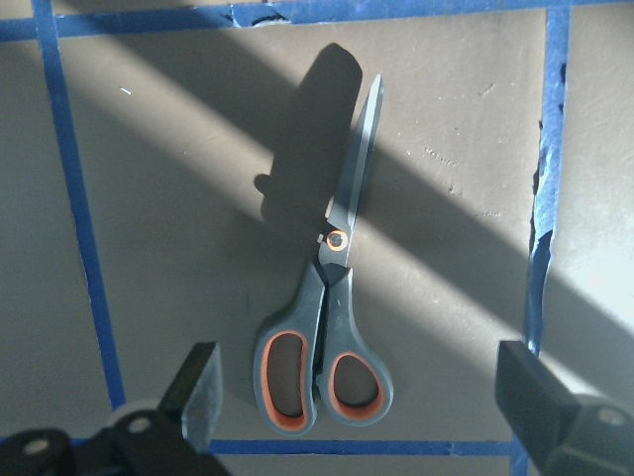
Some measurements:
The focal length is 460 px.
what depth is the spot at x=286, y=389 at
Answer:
0.257 m
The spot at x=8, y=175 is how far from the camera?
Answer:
0.243 m
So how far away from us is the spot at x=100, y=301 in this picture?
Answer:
0.259 m
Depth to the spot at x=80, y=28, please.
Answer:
0.220 m
